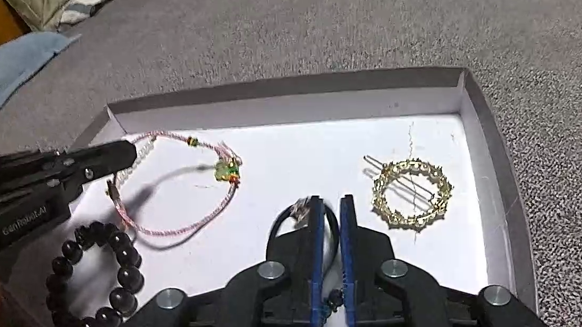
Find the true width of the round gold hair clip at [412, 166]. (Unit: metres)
Somewhere near 0.040m.
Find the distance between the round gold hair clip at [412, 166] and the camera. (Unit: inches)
Around 6.9in.
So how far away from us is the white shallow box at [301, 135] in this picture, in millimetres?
214mm or so.
